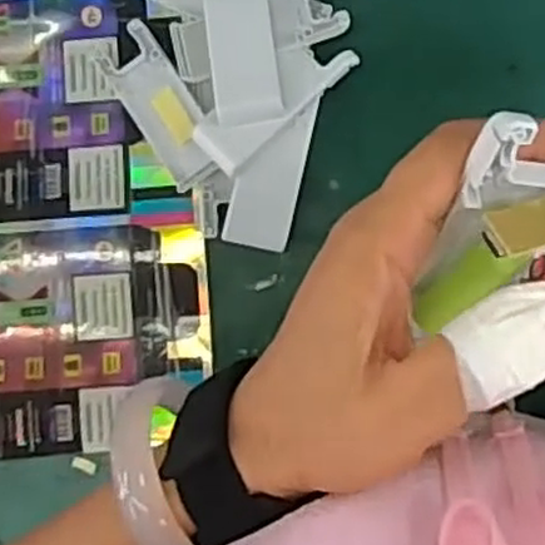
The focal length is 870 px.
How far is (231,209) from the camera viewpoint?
1.736 feet

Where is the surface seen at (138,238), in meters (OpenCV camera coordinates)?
(-0.083, -0.022, 0.550)

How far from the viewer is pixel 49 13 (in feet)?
1.788

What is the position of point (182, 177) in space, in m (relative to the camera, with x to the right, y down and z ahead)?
(-0.055, -0.059, 0.537)

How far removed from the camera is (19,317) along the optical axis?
0.565 meters

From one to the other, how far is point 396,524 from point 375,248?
0.275 ft

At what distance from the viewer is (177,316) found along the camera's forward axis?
55.1 centimetres

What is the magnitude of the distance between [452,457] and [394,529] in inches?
1.36

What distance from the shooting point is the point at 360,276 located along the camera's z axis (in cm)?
24.6

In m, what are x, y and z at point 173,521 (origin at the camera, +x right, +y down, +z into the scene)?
(-0.030, 0.077, 0.288)

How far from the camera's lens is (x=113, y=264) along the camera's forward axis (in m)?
0.553

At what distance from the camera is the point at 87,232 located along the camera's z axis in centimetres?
55.1

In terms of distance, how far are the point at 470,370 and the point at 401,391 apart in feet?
0.070

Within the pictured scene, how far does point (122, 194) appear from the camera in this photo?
0.551m

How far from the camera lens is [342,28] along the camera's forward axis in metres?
0.498

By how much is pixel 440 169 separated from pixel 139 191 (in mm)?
332

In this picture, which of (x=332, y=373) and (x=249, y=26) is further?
(x=249, y=26)

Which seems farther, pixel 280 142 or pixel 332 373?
pixel 280 142

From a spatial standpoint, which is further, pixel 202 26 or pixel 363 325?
pixel 202 26

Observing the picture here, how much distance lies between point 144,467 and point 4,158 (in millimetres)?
327

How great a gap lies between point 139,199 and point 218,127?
75 millimetres
